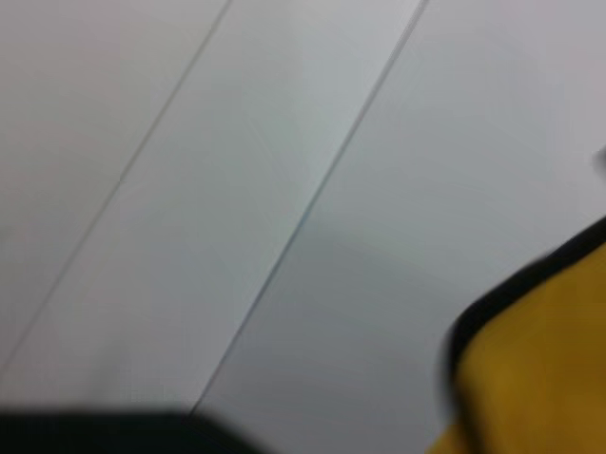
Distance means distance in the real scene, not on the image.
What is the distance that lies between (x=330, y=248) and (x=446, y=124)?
149 millimetres

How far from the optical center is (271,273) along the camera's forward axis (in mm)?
506

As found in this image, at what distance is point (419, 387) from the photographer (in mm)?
511

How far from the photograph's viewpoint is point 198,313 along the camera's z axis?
49.7 centimetres

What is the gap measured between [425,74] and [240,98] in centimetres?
16.4

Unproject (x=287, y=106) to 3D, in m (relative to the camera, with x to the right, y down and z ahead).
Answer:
(-0.013, -0.105, 0.503)

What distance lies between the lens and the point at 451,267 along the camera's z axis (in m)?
0.509

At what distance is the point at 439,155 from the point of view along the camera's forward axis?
512mm

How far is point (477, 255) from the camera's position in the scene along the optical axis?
0.510 meters

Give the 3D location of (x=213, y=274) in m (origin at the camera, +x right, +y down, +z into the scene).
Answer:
(-0.077, 0.041, 0.498)

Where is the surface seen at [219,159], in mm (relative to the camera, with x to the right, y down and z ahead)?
(-72, -58, 495)

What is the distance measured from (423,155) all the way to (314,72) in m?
0.120

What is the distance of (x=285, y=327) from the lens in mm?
506

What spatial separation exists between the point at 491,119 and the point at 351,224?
0.503 feet

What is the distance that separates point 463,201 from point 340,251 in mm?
116

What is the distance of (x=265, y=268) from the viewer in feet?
1.659

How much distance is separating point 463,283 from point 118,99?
13.01 inches

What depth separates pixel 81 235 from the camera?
47.7 centimetres
